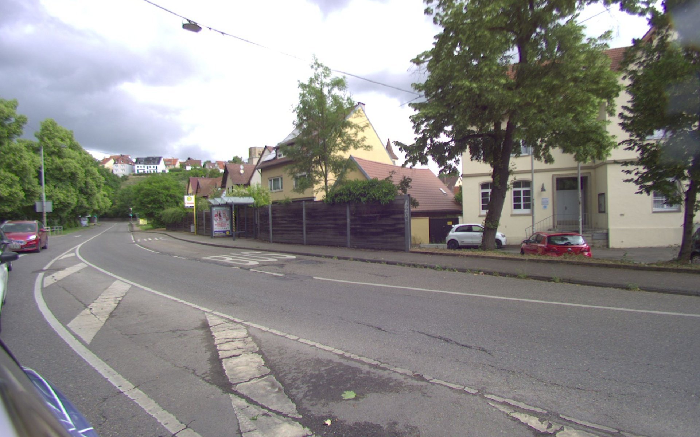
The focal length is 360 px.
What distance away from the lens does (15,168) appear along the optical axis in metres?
33.9

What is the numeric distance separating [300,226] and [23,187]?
33.8m

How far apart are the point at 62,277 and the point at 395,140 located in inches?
482

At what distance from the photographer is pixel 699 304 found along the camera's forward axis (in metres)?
5.91

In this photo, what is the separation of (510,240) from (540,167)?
4872mm

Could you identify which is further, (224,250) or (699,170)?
(224,250)

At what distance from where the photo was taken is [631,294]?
6.61 meters

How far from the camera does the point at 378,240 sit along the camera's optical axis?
14.3m

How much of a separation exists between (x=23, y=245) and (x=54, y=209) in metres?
36.9

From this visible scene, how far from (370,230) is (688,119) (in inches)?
389

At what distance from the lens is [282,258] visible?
13.9 m

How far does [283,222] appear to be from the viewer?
18.8m

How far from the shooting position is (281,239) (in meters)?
19.0

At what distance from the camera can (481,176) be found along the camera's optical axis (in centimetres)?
2439

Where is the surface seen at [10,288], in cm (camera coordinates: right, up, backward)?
(-779, -163, -849)

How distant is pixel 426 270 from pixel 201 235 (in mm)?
25405

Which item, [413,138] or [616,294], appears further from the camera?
[413,138]

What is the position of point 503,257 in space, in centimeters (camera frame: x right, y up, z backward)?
(472, -116, -1080)

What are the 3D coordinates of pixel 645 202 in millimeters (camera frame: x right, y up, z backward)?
(15742, 742, -19056)

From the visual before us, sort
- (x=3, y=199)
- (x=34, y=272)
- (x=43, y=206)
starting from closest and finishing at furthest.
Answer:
(x=34, y=272) < (x=3, y=199) < (x=43, y=206)

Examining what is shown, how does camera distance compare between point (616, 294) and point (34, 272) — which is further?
point (34, 272)

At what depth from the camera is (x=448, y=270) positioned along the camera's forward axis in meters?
9.79

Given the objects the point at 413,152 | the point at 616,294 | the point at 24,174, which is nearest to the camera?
the point at 616,294
